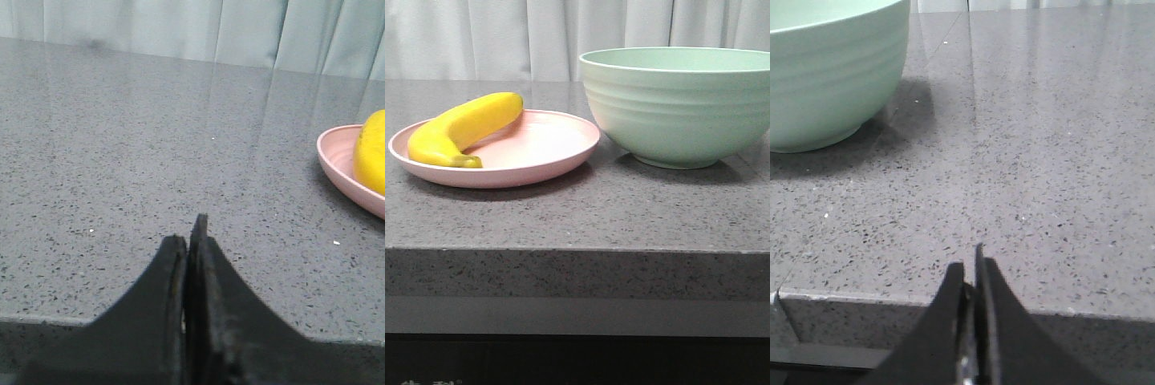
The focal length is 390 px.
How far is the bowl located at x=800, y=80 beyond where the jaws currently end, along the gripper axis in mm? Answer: 137 mm
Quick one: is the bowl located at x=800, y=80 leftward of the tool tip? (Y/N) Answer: Y
